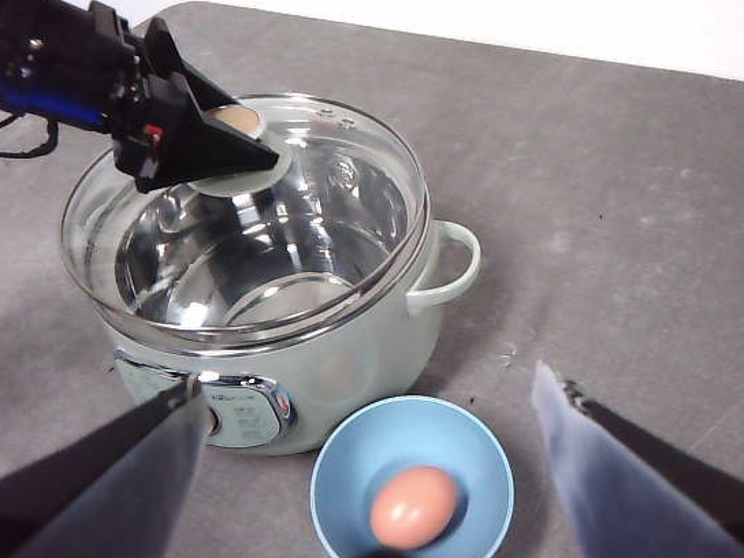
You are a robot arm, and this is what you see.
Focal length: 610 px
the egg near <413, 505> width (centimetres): 6
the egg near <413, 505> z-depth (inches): 15
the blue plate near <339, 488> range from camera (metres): 0.40
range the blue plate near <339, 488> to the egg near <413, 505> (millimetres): 51
